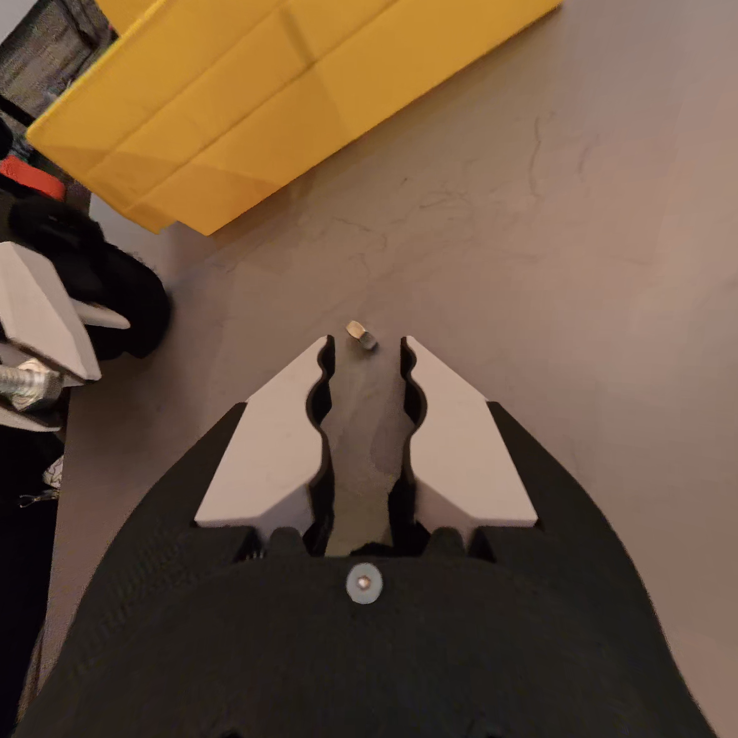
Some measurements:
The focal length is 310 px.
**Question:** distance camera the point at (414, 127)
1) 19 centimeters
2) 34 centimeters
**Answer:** 1

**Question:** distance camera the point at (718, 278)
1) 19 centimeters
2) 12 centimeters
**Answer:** 2

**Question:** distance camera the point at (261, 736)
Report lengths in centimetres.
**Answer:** 4 centimeters

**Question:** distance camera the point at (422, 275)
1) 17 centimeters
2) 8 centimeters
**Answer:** 1

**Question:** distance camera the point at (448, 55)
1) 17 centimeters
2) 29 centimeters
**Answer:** 1

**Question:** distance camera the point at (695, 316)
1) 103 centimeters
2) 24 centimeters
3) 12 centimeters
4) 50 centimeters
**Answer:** 3

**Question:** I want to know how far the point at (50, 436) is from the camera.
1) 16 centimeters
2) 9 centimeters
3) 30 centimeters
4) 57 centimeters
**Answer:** 3

